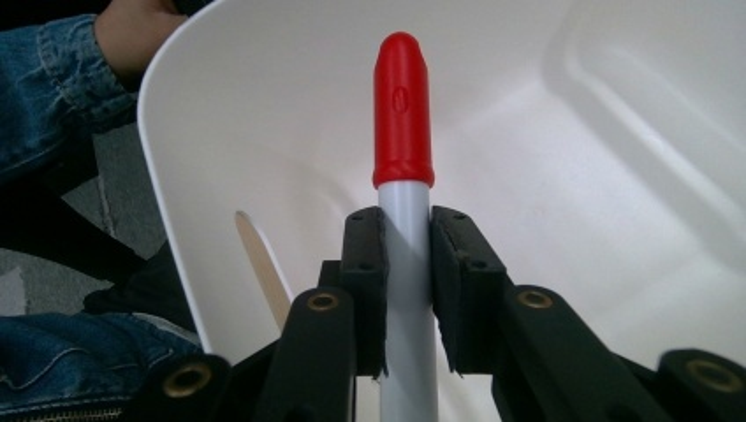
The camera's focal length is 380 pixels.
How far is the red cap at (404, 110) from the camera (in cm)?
10.0
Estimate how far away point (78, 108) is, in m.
0.268
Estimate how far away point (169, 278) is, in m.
0.357
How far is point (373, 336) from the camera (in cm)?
7.4
